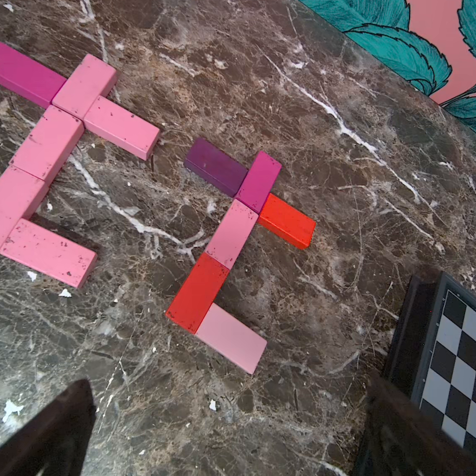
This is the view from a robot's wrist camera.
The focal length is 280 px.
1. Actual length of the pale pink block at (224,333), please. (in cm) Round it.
6 centimeters.
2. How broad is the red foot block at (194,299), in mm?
29 millimeters.
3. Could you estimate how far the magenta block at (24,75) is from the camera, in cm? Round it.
24 centimeters.
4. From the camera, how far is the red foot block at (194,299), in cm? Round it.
24 centimeters.
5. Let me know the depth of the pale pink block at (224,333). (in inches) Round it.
10 inches.
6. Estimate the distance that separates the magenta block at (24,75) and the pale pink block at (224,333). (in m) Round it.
0.27 meters.
